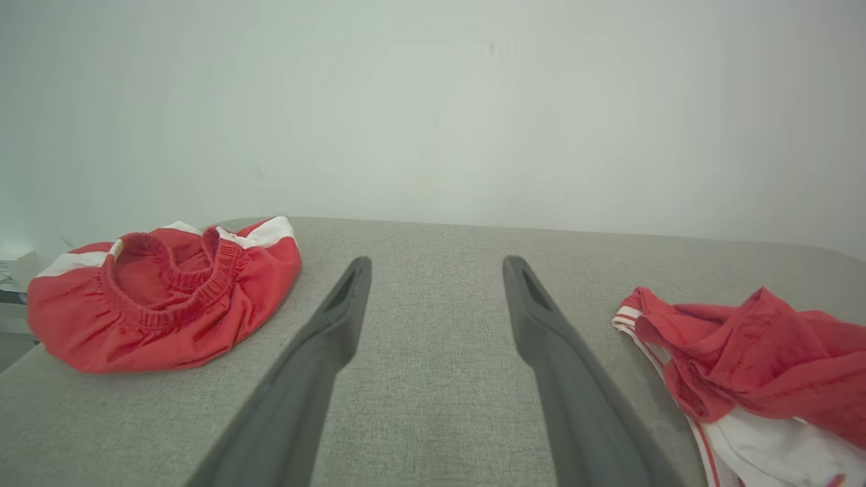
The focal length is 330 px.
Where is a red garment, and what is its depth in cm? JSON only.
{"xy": [768, 359], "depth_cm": 19.9}
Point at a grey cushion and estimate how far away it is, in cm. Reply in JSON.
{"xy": [434, 413], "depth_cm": 20.7}
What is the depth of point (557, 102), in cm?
54.7
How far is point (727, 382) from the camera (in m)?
0.200
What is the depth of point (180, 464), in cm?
17.6
